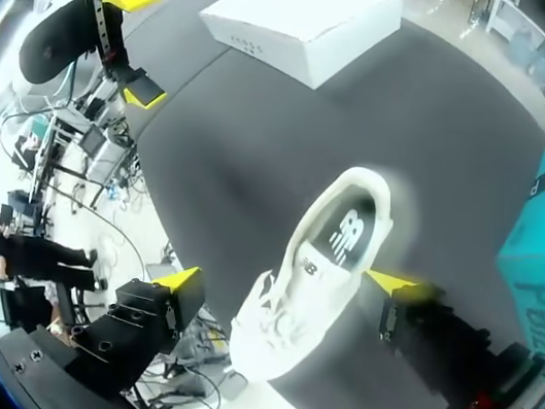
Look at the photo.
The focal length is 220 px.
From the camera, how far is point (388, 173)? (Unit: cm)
about 25.9 centimeters
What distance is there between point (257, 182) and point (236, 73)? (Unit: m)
about 0.255 meters
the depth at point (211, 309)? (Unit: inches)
about 11.7 inches
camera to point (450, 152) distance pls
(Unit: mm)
about 231 millimeters
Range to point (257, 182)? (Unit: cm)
about 31.7 centimeters
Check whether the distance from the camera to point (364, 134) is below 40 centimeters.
yes
